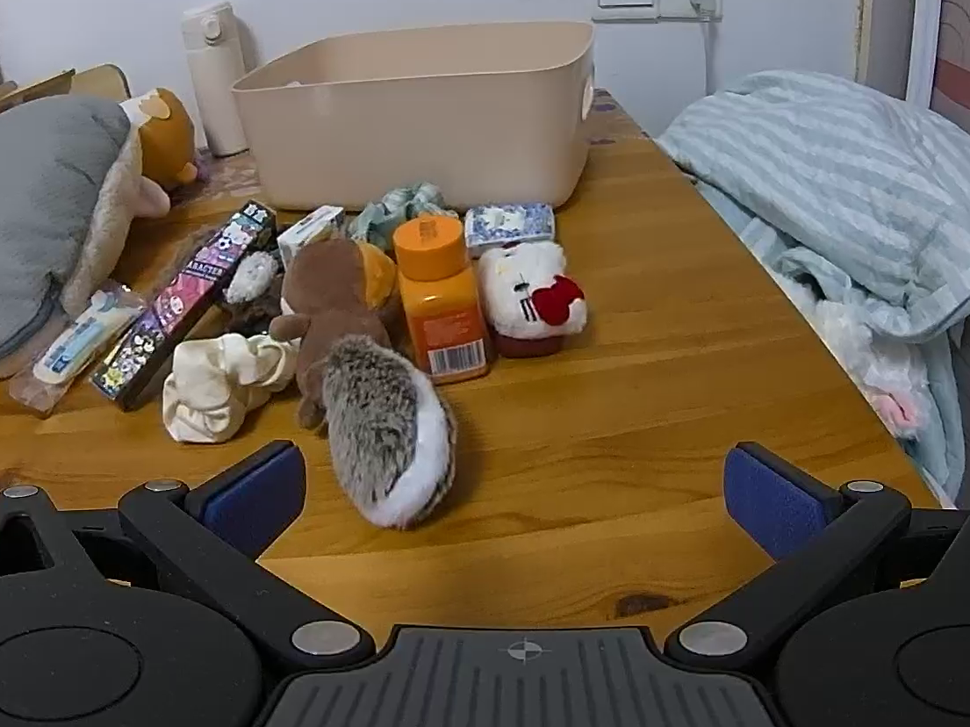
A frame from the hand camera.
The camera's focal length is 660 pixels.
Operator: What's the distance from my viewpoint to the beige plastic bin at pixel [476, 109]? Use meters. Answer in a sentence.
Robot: The camera sees the beige plastic bin at pixel [476, 109] at a depth of 0.455 meters.
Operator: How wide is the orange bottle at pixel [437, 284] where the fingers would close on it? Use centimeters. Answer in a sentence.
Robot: Side to side, the width of the orange bottle at pixel [437, 284] is about 3.8 centimeters.
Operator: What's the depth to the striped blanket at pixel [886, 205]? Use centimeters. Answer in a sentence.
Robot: Measured from the camera, the striped blanket at pixel [886, 205] is 47.5 centimeters away.
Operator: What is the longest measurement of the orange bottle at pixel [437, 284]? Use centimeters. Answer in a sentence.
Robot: Based on the photo, the length of the orange bottle at pixel [437, 284] is estimated at 9.0 centimeters.
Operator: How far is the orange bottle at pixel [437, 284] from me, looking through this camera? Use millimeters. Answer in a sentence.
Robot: The camera is separated from the orange bottle at pixel [437, 284] by 329 millimeters.
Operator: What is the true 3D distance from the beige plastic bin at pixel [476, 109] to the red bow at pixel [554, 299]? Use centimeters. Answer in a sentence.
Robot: The 3D distance between the beige plastic bin at pixel [476, 109] and the red bow at pixel [554, 299] comes to 18.1 centimeters.
